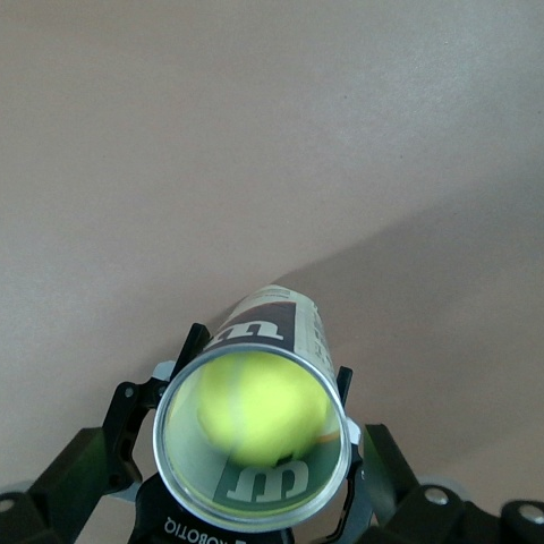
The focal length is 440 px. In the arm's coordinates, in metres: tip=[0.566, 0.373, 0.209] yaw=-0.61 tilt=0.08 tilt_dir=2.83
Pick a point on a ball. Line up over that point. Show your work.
Ball: at (255, 406)
Where the gripper would land: (243, 406)
Error right in the image ≈ 0.006 m
Error up in the image ≈ 0.000 m
Image right, in the arm's axes = (cos(yaw), sin(yaw)) = (cos(-0.61), sin(-0.61)) = (0.820, -0.573)
Image up, in the arm's axes = (-sin(yaw), cos(yaw)) = (0.573, 0.820)
Move = error right * image right + error up * image up = 0.006 * (0.820, -0.573) + 0.000 * (0.573, 0.820) = (0.005, -0.003) m
New position = tip + move = (0.566, 0.373) + (0.005, -0.003) = (0.571, 0.370) m
Length of the move = sqrt(0.005^2 + (-0.003)^2) = 0.006 m
Lined up before the move (within 0.02 m)? 0.006 < 0.02, so yes
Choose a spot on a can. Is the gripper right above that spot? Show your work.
Can: at (251, 438)
Where the gripper would land: (243, 406)
Error right in the image ≈ 0.003 m
Error up in the image ≈ -0.014 m
Image right, in the arm's axes = (cos(yaw), sin(yaw)) = (cos(-0.61), sin(-0.61)) = (0.820, -0.573)
Image up, in the arm's axes = (-sin(yaw), cos(yaw)) = (0.573, 0.820)
Move = error right * image right + error up * image up = 0.003 * (0.820, -0.573) + (-0.014) * (0.573, 0.820) = (-0.006, -0.013) m
New position = tip + move = (0.566, 0.373) + (-0.006, -0.013) = (0.560, 0.360) m
Length of the move = sqrt((-0.006)^2 + (-0.013)^2) = 0.014 m
Lined up (within 0.02 m)? 0.014 < 0.02, so yes
